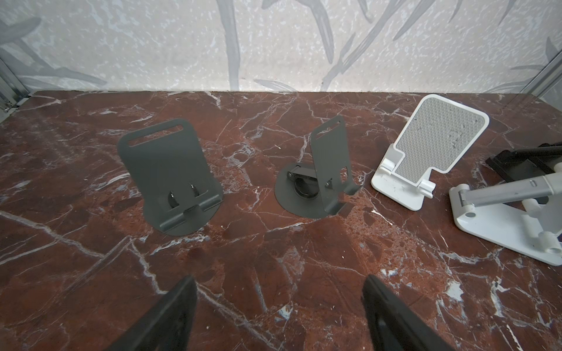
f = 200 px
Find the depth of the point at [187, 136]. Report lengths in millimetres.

175mm

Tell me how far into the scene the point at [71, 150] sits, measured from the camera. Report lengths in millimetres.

262mm

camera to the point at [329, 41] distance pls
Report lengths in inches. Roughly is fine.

16in

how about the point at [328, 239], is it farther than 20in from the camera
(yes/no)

no

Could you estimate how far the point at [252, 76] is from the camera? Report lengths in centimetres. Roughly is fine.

42cm

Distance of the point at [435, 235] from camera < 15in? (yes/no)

yes

